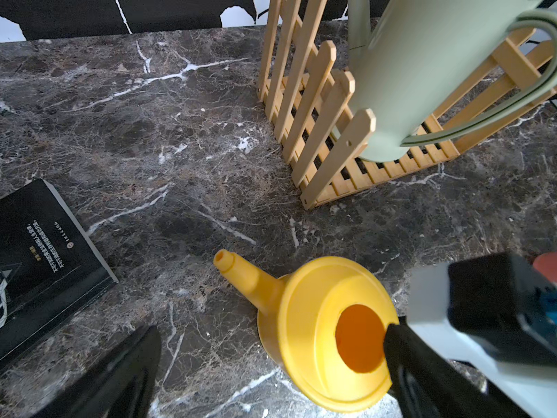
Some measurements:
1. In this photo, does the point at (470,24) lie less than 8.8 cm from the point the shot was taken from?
no
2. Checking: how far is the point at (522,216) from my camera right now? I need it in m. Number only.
0.407
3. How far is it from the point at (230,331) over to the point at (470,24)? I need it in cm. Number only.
36.1
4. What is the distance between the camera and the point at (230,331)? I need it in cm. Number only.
26.3
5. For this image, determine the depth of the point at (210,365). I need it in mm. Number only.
249
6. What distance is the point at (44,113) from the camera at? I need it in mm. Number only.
304
